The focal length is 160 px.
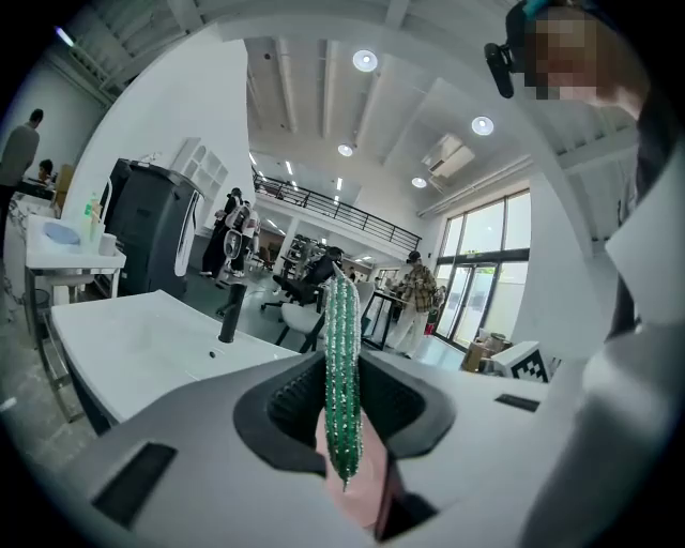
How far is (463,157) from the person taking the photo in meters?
3.32

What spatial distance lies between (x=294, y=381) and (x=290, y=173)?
704.9cm

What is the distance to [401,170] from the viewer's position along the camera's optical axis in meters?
5.38

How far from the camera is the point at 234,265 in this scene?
3.07m

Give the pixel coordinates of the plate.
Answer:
(364, 491)

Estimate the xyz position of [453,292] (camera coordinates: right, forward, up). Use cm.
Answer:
(342.1, 430.4, -61.6)

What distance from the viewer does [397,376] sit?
64 mm

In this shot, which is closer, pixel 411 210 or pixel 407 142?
pixel 407 142

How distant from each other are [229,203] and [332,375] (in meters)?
2.76

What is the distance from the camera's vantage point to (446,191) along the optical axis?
487.3cm

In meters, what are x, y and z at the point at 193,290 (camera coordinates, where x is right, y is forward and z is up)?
(-1.753, 1.514, -0.215)

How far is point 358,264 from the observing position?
6507 millimetres

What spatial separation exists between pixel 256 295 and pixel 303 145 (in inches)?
226.99

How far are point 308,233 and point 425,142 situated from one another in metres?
5.12

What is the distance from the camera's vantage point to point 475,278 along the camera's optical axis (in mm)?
3689

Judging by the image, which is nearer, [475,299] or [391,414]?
[391,414]

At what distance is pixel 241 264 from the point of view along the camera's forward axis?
3099 mm

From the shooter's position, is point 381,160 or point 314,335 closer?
point 314,335

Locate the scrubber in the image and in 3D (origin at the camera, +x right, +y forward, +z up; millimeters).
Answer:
[344,375], at (2, 87, -62)
